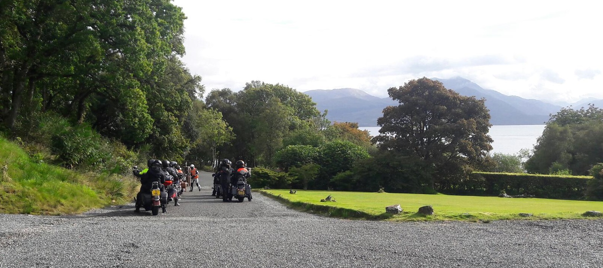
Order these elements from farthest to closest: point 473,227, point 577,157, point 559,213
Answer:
1. point 577,157
2. point 559,213
3. point 473,227

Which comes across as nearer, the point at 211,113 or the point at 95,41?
the point at 95,41

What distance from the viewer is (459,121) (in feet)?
108

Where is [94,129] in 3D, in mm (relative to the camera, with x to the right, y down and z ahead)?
(-11409, -260, 24469)

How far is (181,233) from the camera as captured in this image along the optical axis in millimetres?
8102

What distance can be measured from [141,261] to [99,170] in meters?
14.2

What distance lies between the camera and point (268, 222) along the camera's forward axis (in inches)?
406

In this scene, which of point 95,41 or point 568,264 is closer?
point 568,264

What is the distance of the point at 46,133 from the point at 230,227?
12511mm

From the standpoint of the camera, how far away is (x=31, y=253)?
6082 millimetres

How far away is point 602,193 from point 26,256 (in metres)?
29.9

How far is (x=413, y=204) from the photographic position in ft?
53.2

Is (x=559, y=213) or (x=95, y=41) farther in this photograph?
(x=95, y=41)

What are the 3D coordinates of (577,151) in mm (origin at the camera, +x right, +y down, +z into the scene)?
(28877, 1833, 46375)

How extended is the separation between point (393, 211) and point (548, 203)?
36.6 ft

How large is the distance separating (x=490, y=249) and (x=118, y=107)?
25829mm

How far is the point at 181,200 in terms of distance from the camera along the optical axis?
58.1ft

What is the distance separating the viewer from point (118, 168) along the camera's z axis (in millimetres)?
20469

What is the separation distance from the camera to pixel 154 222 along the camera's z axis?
9.85m

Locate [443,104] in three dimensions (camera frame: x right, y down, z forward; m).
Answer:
(11.21, -2.31, 35.03)

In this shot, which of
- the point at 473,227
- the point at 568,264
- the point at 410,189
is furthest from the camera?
the point at 410,189

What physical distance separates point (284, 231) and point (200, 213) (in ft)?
16.4

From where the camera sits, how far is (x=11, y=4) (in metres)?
17.8
